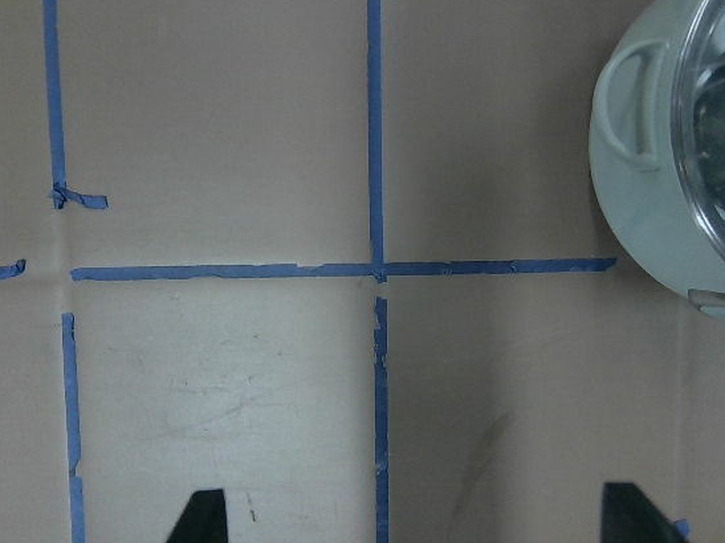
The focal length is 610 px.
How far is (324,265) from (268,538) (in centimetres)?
22.2

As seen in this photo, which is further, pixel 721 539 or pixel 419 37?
pixel 721 539

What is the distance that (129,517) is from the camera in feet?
1.582

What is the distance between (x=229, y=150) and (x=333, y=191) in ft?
0.274

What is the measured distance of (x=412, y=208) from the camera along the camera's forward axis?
0.469 meters

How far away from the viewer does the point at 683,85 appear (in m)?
0.333

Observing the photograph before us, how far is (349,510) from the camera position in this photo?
0.484 meters

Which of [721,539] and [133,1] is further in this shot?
[721,539]

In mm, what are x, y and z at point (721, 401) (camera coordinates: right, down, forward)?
(284, 103, 482)

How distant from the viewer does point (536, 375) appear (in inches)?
18.87

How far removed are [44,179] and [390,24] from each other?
285 mm

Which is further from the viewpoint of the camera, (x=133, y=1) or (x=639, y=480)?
(x=639, y=480)

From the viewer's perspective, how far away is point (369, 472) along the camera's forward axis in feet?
1.583

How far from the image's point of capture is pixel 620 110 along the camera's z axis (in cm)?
36.3

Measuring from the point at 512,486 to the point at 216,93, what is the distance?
0.381 m

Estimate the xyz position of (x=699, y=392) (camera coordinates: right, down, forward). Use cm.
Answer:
(26.6, 9.6, 48.2)

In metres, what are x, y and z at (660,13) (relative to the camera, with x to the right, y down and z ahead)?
(0.180, -0.156, 0.370)

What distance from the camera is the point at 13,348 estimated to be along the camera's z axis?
0.472 metres

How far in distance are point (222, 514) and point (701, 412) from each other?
1.505 ft

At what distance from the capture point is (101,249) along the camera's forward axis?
468 millimetres

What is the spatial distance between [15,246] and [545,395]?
16.70 inches
